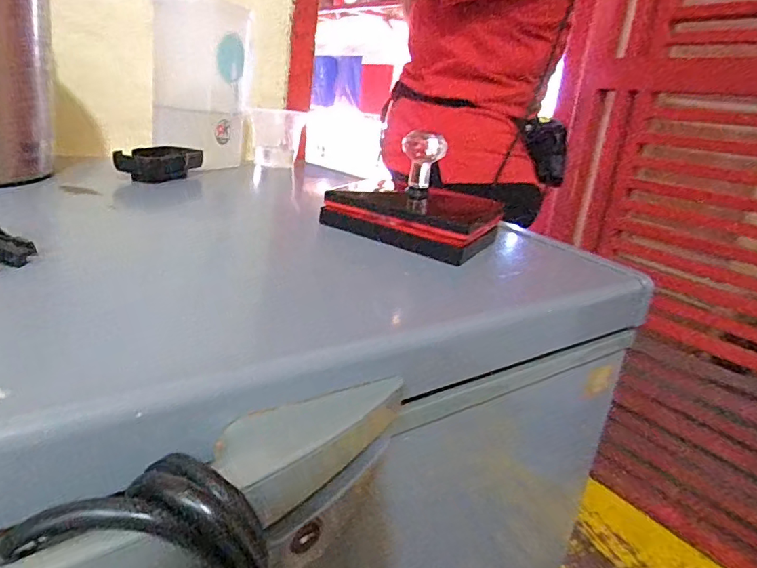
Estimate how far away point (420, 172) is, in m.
0.405
